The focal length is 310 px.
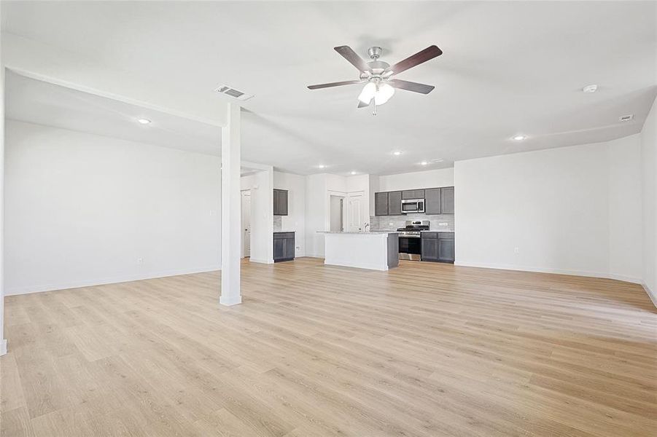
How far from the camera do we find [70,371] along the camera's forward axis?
2367 millimetres

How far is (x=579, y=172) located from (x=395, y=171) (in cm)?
466

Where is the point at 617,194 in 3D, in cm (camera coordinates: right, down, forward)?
(563, -46, 604)

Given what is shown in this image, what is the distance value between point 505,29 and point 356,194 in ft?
26.9

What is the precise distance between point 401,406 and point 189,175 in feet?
21.7

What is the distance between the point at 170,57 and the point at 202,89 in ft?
2.42

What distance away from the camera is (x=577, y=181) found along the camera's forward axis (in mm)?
6504

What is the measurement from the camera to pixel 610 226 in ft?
20.2

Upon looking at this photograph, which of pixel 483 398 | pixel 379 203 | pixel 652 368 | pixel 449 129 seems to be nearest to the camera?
pixel 483 398

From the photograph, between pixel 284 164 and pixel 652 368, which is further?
pixel 284 164

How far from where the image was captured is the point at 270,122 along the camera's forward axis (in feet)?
16.5

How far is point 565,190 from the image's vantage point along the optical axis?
6.62 metres

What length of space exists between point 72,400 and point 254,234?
7274mm

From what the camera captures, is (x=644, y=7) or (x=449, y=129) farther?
(x=449, y=129)

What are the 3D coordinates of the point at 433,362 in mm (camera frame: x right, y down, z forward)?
(840, 1152, 2482)

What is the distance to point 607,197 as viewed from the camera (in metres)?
6.19

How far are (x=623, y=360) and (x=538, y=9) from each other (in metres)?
2.85

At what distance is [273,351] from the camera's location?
2711 mm

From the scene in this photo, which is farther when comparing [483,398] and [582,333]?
[582,333]

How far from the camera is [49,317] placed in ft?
12.2

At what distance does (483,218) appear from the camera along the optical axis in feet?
25.3

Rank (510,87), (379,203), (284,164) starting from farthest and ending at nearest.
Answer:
(379,203), (284,164), (510,87)

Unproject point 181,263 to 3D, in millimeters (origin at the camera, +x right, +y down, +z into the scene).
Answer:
(-3216, 984, 6809)
